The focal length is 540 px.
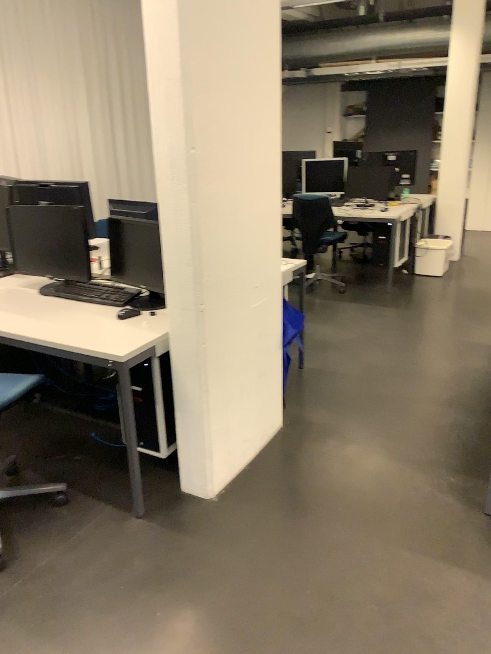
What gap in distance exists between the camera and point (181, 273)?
205cm

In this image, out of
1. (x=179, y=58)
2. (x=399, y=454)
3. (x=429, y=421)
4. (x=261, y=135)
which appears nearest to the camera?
(x=179, y=58)

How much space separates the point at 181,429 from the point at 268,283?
761mm

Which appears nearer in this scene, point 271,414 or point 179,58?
point 179,58

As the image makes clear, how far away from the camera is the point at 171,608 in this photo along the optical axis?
1.79 metres

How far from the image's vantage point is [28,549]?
6.78 ft

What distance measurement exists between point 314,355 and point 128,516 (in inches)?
76.2

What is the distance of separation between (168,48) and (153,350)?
109cm

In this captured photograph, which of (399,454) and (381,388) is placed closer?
(399,454)

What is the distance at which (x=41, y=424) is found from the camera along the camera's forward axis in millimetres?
2980

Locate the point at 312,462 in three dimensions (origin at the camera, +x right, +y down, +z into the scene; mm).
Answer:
(322, 681, 2586)

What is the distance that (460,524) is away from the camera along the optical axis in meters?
2.15

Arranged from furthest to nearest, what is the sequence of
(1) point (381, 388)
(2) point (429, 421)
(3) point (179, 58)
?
(1) point (381, 388) → (2) point (429, 421) → (3) point (179, 58)

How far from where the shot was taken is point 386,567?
1949 mm

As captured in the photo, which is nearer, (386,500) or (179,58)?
(179,58)

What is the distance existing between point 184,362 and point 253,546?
2.47 feet

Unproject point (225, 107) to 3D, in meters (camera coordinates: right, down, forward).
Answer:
(-0.07, -0.78, 2.00)

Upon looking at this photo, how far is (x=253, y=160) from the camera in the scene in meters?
2.23

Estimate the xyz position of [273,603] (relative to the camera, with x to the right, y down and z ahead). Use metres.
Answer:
(0.10, 0.94, 1.80)

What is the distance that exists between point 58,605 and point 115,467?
2.62ft

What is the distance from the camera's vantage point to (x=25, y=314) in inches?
99.5

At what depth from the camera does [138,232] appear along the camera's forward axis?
8.38ft

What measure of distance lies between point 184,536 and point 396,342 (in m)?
2.39
